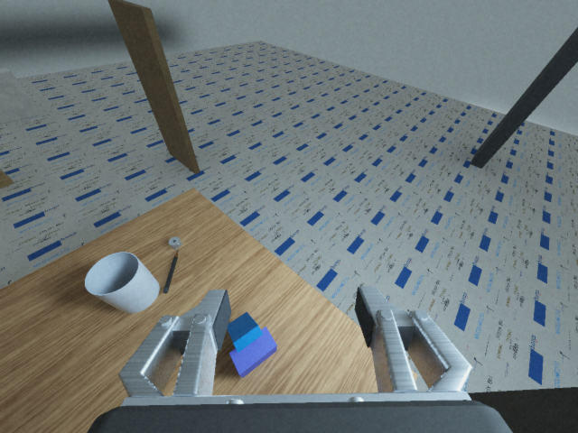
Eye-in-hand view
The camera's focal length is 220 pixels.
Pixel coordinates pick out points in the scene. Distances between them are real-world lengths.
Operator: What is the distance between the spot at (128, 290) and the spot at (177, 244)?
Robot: Approximately 0.146 m.
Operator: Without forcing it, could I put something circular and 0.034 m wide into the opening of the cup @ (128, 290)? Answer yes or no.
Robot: Yes.
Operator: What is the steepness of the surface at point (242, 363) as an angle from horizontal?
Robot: Approximately 0°.
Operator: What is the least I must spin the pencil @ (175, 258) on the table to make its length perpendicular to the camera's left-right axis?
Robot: Approximately 9°.
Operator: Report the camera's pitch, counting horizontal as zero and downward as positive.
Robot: Approximately 49°.
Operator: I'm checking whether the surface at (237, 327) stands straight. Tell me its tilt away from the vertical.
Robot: Approximately 38°.
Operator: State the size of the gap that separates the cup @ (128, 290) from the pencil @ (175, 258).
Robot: Approximately 0.010 m.
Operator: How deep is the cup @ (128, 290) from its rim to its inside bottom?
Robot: Approximately 0.090 m.
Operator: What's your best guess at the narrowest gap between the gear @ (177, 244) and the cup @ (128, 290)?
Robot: Approximately 0.071 m.
